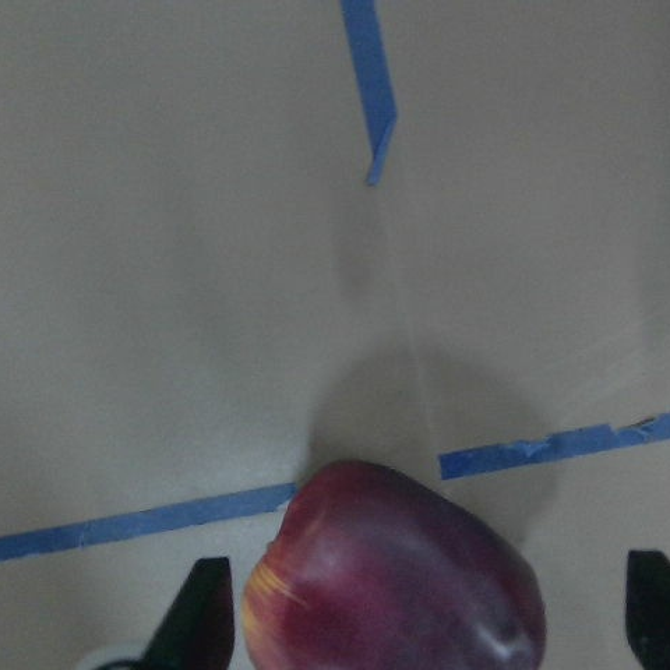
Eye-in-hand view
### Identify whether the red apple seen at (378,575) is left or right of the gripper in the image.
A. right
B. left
B.

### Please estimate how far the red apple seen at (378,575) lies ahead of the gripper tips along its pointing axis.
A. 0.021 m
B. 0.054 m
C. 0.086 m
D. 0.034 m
A.

